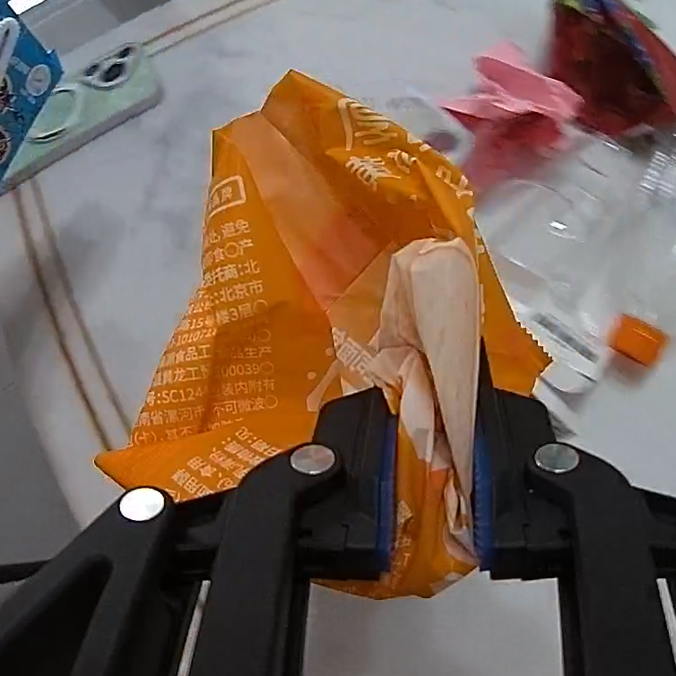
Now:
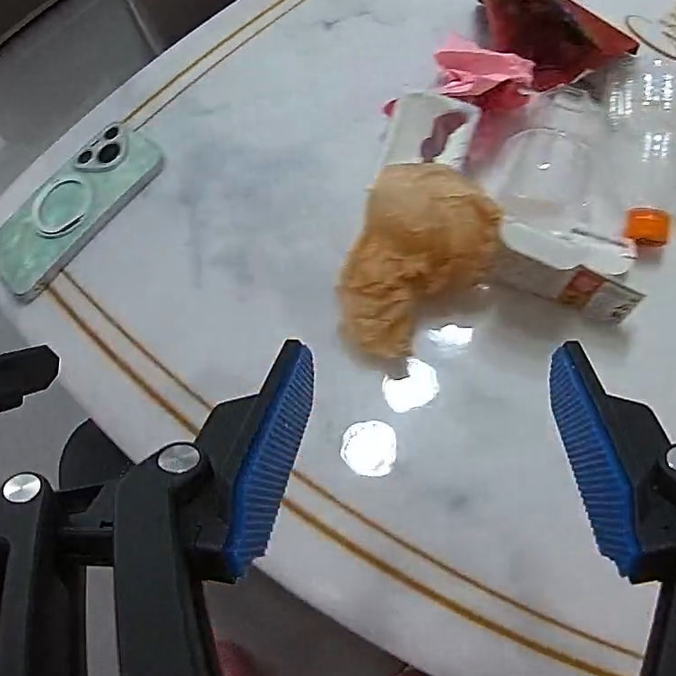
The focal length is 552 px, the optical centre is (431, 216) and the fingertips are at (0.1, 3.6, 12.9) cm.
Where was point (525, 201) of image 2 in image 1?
[504, 262]
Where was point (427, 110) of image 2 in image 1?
[421, 121]
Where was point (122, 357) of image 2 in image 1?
[46, 283]
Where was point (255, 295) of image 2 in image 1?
[181, 264]
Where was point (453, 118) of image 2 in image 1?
[448, 140]
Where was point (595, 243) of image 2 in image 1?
[555, 343]
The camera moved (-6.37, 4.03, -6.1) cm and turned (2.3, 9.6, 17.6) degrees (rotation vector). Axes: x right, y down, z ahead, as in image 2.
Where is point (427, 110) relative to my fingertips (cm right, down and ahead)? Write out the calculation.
Same point in image 1: (421, 121)
Lens distortion: small
Without the rotation = (421, 121) rotated by (-2.3, -9.6, -17.6) degrees = (304, 163)
Parallax in x = 304 − 427 = -123 px
Pixels from centre = 304 − 431 = -127 px
Depth = (focal length × move right − pixels from centre × move ahead) / parallax = (552 × (-6.37) − (-127) × (-6.1)) / (-123) = (-3516.24 − 774.7) / (-123) = -4290.94 / (-123) = 34.9 cm
Right of the camera = (x − centre x) × depth / focal length = (427 − 431) × 34.9 / 552 = -0.3 cm
Down from the camera = (y − centre y) × depth / focal length = (110 − 216) × 34.9 / 552 = -6.7 cm
Offset = (right, down, depth) − fingertips = (-0.3, -6.7, 34.9) − (0.1, 3.6, 12.9) = (-0.4, -10.3, 22.0) cm
If I closed now, would that point be between the fingertips? no
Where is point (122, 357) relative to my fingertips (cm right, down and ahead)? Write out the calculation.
Same point in image 1: (46, 283)
Lens distortion: too large to triangulate
Depth by eye ≈ 29.3 cm
Right of the camera ≈ -19.0 cm
Down from the camera ≈ 8.7 cm
Offset = (right, down, depth) − fingertips = (-19.0, 8.7, 29.3) − (0.1, 3.6, 12.9) = (-19.1, 5.1, 16.4) cm
If I closed now, would that point be between the fingertips? no
